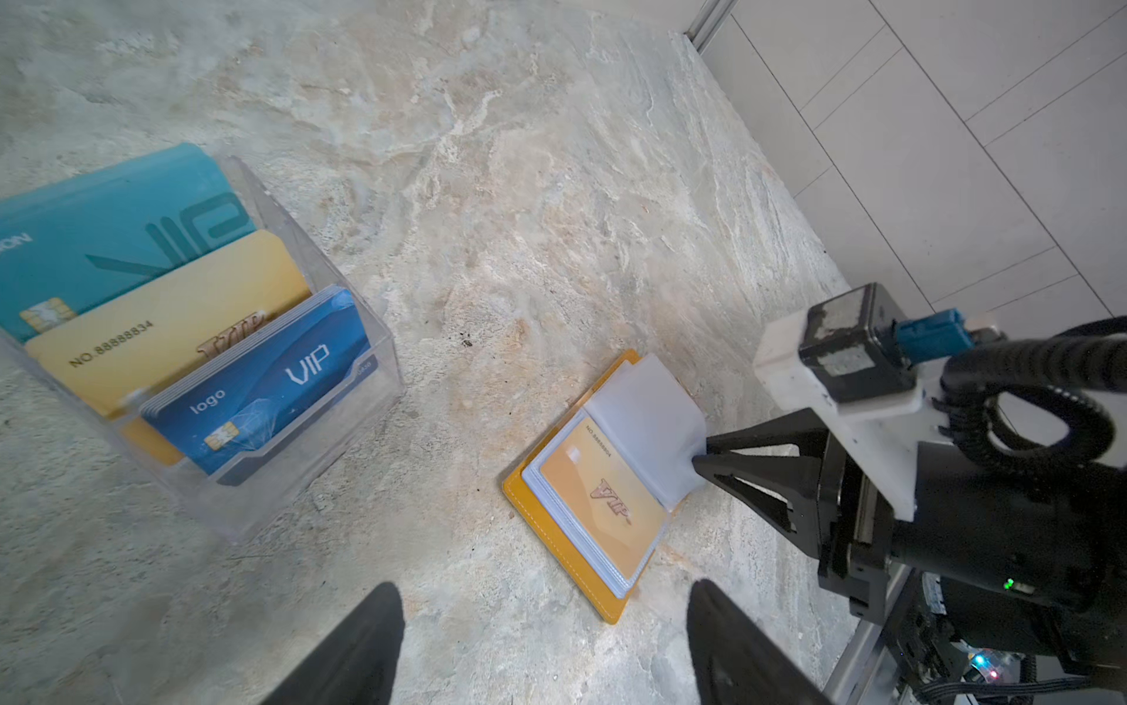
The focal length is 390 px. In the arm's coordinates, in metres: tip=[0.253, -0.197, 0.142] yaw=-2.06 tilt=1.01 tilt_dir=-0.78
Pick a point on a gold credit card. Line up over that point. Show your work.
Gold credit card: pixel (603, 494)
Going straight down, the gripper lands at: (428, 600)
Offset right in the picture ≈ 0.105 m
Offset up in the picture ≈ 0.057 m
Picture right, in the arm's axes = (cos(yaw), sin(yaw)) = (cos(-2.06), sin(-2.06)) = (-0.470, -0.883)
Picture up, in the arm's axes = (-sin(yaw), cos(yaw)) = (0.883, -0.470)
Move = offset right × picture right + offset up × picture up = 0.105 × (-0.470, -0.883) + 0.057 × (0.883, -0.470) = (0.001, -0.120) m
Target = tip + move = (0.253, -0.197) + (0.001, -0.120) = (0.254, -0.317) m
Distance to move = √(0.001² + (-0.120)²) = 0.120 m
Lined up before the move (within 0.02 m)? 0.120 ≥ 0.02, so no
